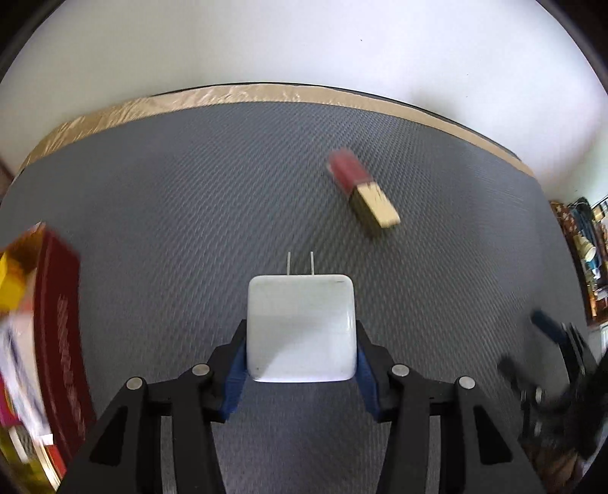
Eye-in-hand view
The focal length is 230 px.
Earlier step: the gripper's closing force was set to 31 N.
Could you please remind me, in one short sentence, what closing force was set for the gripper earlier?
The closing force was set to 31 N.
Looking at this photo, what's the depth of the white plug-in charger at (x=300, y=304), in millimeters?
98 mm.
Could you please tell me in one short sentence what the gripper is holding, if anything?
The gripper is holding a white, square plug-in charger with two metal prongs.
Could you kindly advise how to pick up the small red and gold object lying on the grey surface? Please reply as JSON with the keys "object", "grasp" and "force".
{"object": "small red and gold object", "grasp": "across its narrow sides, near the middle", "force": "gentle"}
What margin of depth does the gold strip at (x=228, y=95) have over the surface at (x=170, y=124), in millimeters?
31 mm.
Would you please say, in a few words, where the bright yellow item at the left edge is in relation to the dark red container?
Inside the dark red container.
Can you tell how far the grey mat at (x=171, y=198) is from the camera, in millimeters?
160 mm.
